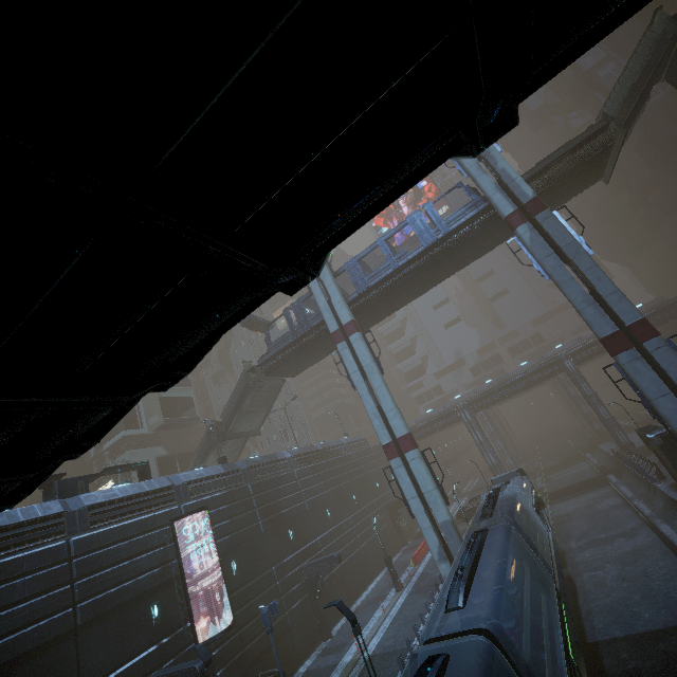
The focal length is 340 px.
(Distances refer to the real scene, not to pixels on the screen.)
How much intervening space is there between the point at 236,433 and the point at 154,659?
17901 millimetres

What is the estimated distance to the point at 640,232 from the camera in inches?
2406

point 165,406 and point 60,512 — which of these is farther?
point 165,406

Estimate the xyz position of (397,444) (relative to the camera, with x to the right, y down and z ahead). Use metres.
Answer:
(3.85, 6.97, 22.20)

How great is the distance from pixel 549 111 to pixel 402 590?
79272 mm

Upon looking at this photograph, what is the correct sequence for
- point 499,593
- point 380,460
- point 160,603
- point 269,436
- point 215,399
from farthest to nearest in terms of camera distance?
point 215,399 → point 269,436 → point 380,460 → point 160,603 → point 499,593

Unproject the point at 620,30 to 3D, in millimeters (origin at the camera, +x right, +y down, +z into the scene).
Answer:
(37008, -40480, 44438)

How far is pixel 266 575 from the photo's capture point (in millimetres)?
23516

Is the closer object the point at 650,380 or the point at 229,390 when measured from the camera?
the point at 650,380

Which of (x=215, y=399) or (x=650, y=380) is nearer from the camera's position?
(x=650, y=380)

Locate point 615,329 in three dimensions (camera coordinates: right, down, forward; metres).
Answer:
(14.48, -0.47, 17.72)

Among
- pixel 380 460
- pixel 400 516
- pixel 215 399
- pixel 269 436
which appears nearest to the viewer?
pixel 400 516

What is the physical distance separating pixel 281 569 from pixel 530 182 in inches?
1259

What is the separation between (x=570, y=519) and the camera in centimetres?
2880

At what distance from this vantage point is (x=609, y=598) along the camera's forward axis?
17.1 meters

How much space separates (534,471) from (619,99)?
4964cm

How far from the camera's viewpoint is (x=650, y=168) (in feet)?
157

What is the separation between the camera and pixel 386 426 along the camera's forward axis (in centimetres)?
2272

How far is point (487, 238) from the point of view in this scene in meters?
25.0

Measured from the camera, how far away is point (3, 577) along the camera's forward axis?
1388 centimetres

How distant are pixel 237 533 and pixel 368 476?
21962mm

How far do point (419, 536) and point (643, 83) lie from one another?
45395mm

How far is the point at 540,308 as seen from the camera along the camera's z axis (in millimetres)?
78312
